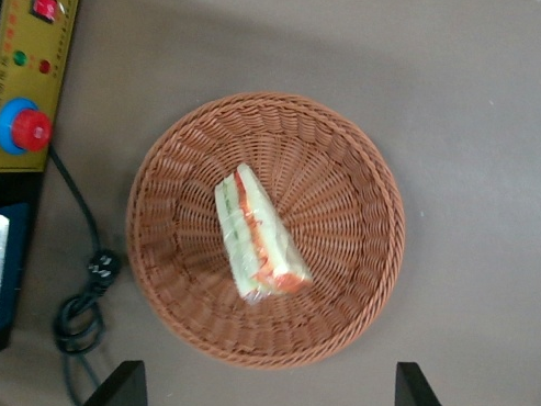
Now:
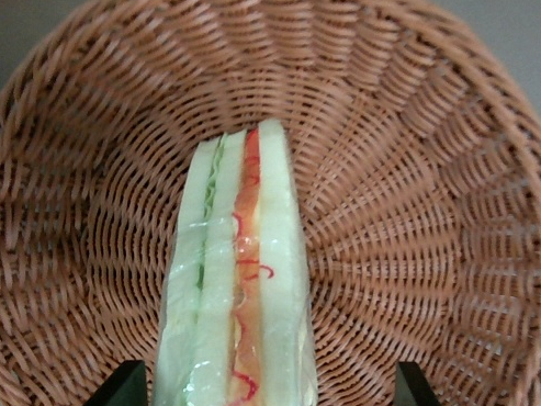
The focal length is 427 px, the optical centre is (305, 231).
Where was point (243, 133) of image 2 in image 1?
[232, 174]
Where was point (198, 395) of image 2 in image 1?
[248, 267]
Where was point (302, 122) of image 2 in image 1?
[256, 158]
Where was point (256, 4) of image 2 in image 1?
[216, 120]
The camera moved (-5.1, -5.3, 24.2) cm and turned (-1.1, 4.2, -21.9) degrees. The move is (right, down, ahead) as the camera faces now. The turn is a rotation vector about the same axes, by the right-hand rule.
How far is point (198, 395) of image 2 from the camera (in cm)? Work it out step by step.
Same point in image 1: (248, 267)
Lens distortion: small
With the camera's turn undone = (248, 267) rotated by (1.1, -4.2, 21.9) degrees = (209, 229)
Shift in y = 229 - 395 = -166 px
Pixels from centre = 229 - 231 = -2 px
Depth = (focal length * move down - pixels from centre * move ahead) / shift = (427 * (-5.3) - (-2) * 24.2) / (-166) = (-2263.1 - (-48.4)) / (-166) = -2214.7 / (-166) = 13.3 cm
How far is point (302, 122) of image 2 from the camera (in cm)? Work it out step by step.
Same point in image 1: (256, 158)
Lens distortion: small
With the camera's turn undone = (256, 158) rotated by (1.1, -4.2, 21.9) degrees = (257, 130)
Shift in x = 257 - 302 = -45 px
Pixels from centre = 257 - 305 = -48 px
Depth = (focal length * move right - pixels from centre * move ahead) / shift = (427 * (-5.1) - (-48) * 24.2) / (-45) = (-2177.7 - (-1161.6)) / (-45) = -1016.1 / (-45) = 22.6 cm
